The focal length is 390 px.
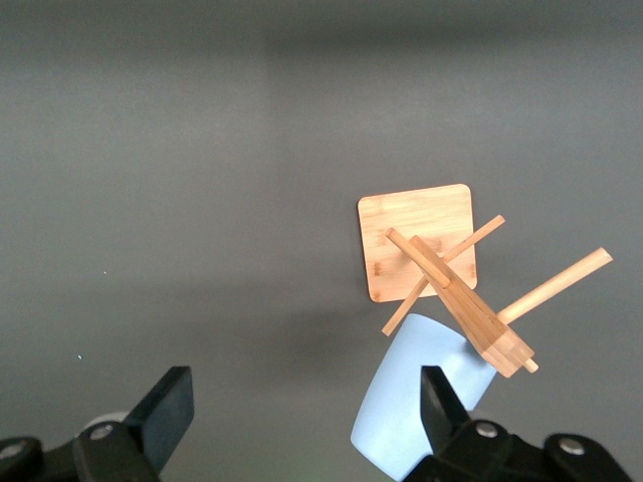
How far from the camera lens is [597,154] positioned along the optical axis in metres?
0.55

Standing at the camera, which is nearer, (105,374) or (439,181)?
(439,181)

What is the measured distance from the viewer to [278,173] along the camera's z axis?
56.7 cm

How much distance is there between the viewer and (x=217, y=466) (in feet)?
2.19

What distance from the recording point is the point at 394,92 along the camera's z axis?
540 mm

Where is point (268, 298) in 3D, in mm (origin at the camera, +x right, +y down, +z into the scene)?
(-87, 87, 605)

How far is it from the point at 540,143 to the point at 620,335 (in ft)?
1.07

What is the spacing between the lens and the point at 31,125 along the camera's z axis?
568mm

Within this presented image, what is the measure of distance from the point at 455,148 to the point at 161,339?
54.1cm

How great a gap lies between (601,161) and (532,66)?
0.546 ft

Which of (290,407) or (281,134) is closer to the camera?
(281,134)

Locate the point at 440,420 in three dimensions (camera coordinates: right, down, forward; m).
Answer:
(0.036, 0.056, 0.121)

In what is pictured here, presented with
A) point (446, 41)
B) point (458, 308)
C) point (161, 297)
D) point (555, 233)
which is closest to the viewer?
point (458, 308)

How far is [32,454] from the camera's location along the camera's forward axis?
0.10m

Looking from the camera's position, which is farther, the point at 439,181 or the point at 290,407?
the point at 290,407

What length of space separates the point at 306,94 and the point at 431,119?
0.18 m

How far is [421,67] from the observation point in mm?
532

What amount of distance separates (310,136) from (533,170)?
0.32 metres

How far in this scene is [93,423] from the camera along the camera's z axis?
0.66 m

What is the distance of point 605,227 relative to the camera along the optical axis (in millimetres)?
564

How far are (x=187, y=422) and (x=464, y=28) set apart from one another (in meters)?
0.57

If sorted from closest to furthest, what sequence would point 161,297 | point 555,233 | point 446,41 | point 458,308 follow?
point 458,308
point 446,41
point 555,233
point 161,297

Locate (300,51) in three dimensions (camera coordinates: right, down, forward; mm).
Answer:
(-33, -264, 534)
